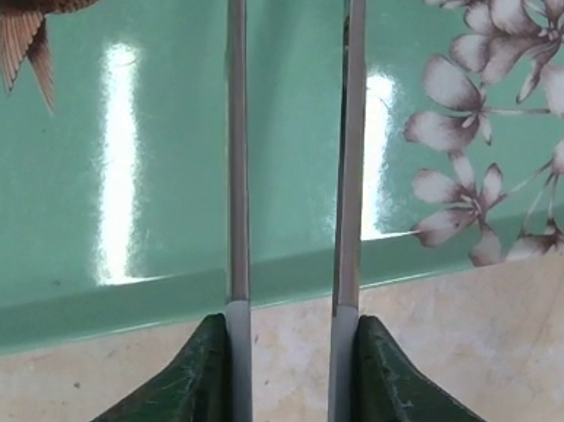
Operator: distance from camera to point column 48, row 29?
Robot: about 20.3 cm
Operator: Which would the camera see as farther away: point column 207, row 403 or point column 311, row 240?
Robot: point column 311, row 240
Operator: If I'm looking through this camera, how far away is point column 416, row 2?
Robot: about 21.0 cm
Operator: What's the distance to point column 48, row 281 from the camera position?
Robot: about 22.3 cm
